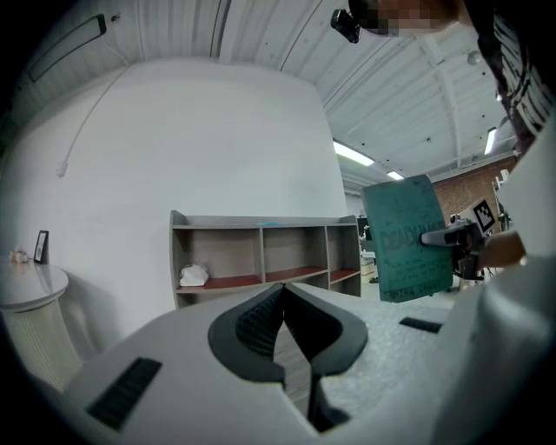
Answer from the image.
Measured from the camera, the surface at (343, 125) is 1728mm away.
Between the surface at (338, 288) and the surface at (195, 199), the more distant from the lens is the surface at (338, 288).
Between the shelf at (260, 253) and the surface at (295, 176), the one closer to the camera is the shelf at (260, 253).
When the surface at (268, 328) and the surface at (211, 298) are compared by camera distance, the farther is the surface at (211, 298).
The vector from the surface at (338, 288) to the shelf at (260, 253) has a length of 602mm.
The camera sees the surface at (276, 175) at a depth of 681mm.
